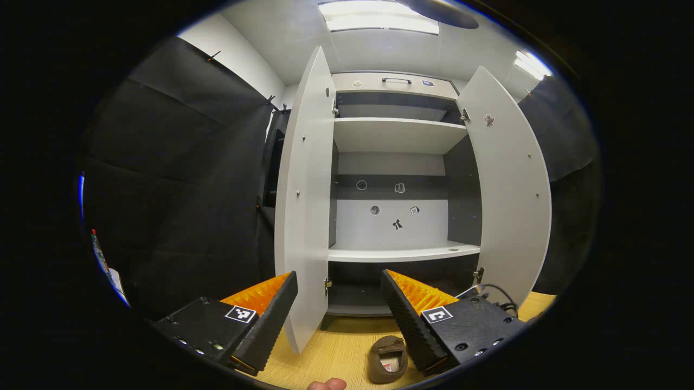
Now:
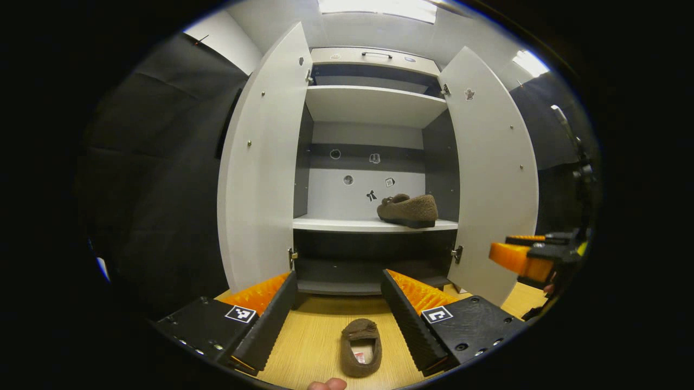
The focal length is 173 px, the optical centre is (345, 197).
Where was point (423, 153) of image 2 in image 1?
[445, 179]
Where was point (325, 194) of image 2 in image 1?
[353, 225]
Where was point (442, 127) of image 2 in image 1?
[462, 153]
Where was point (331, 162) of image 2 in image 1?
[357, 193]
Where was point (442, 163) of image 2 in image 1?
[464, 190]
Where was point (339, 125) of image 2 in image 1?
[364, 155]
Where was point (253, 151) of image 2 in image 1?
[301, 196]
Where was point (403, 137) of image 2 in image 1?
[426, 165]
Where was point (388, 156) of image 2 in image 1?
[412, 185]
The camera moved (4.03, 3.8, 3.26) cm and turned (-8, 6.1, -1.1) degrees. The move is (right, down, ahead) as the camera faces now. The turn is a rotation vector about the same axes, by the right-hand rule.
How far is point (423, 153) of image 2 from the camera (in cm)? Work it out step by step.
Match in image 1: (445, 179)
Lens distortion: too large to triangulate
Depth by eye: about 72.6 cm
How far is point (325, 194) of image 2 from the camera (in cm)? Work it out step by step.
Match in image 1: (353, 225)
Lens distortion: small
Without the rotation = (353, 225) rotated by (8, -6.1, 1.1) degrees = (334, 201)
Shift in x = 334 - 325 = 9 px, too small to triangulate
Depth by eye: about 74.2 cm
